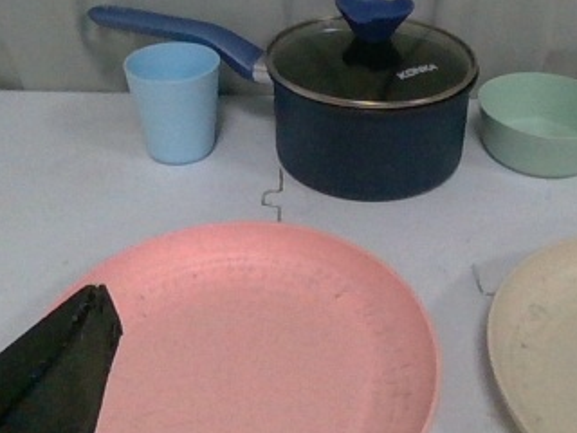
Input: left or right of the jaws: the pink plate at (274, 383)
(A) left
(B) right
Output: (A) left
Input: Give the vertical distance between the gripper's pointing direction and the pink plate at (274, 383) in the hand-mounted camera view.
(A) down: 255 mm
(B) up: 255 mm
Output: (A) down: 255 mm
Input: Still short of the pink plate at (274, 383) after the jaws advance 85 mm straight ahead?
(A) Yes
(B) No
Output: (A) Yes
